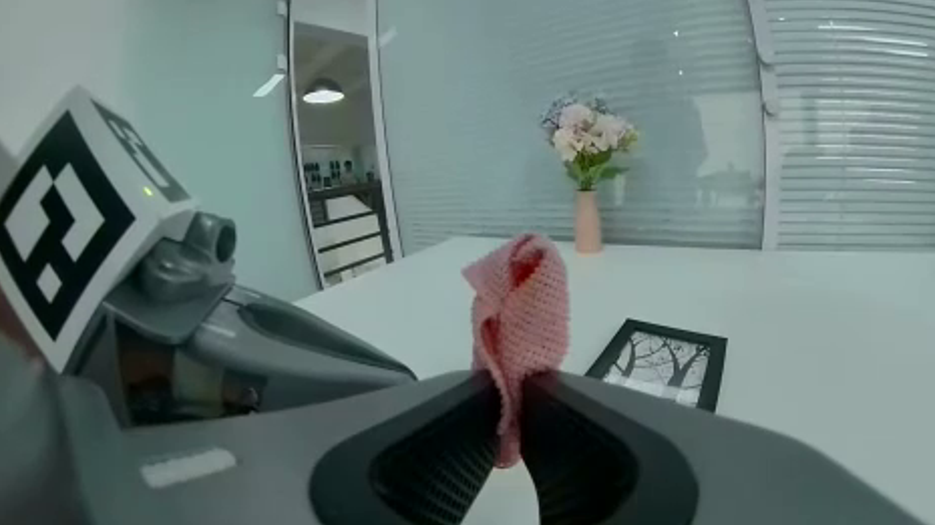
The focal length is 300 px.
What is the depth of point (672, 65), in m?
0.534
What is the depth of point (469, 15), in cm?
74.3
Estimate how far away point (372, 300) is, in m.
0.480
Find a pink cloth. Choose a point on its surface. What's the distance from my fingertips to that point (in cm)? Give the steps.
Where the fingertips would meet: at (492, 361), depth ≈ 10.7 cm
Pink cloth: at (519, 306), depth ≈ 10.6 cm
Ahead = object depth − fingertip depth = 10.6 − 10.7 = -0.1 cm
Right of the fingertips ≈ 1.0 cm
Down from the fingertips ≈ -2.2 cm
Total distance = √(ahead² + right² + down²) = √((-0.1)² + 1.0² + (-2.2)²) = 2.4 cm
